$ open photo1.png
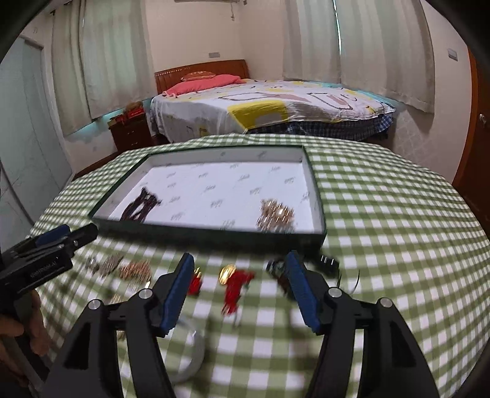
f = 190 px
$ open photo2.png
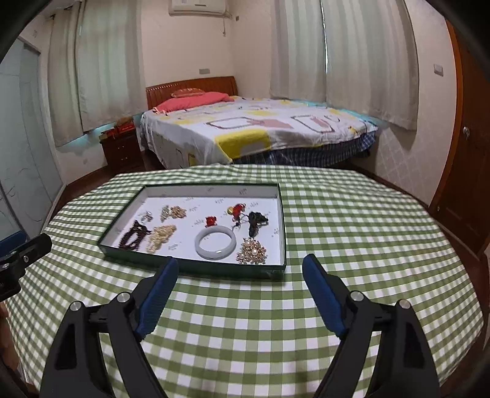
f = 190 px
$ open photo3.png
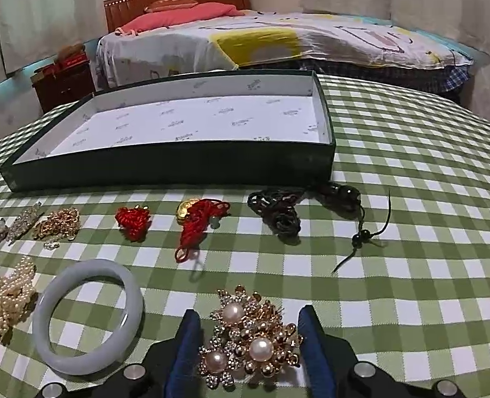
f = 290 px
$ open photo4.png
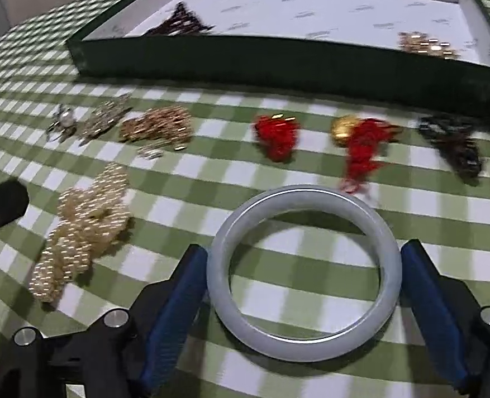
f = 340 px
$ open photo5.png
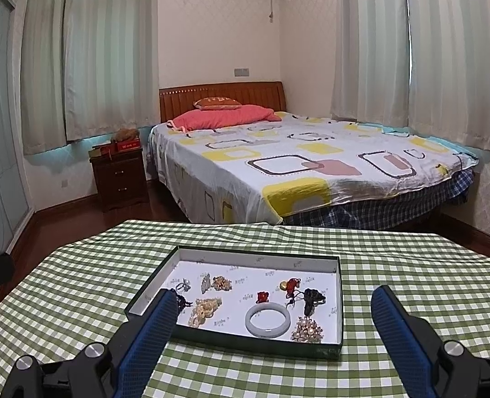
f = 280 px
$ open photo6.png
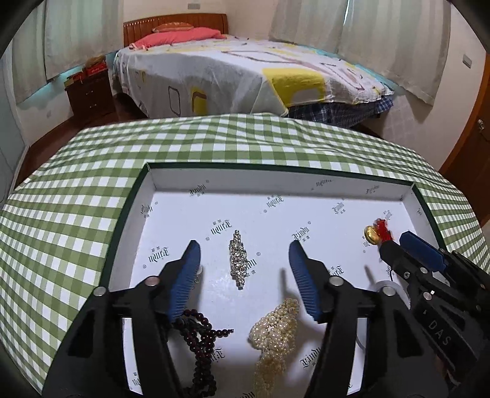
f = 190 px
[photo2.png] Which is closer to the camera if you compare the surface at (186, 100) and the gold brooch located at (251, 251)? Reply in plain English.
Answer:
That would be the gold brooch located at (251, 251).
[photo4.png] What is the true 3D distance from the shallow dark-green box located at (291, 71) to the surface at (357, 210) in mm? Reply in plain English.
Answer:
It's about 104 millimetres.
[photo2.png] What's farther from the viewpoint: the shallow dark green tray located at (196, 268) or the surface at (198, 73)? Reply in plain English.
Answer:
The surface at (198, 73), I'd say.
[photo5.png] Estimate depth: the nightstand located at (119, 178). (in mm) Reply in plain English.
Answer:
Its depth is about 2195 millimetres.
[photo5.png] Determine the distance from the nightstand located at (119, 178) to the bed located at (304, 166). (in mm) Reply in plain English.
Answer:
I'd say 1772 millimetres.
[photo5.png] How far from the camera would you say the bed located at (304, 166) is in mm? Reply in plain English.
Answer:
Its depth is about 955 millimetres.
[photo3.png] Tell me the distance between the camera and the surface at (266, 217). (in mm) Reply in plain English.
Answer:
It's 177 millimetres away.
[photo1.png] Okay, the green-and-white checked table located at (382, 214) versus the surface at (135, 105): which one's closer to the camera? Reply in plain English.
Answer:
The green-and-white checked table located at (382, 214) is closest.
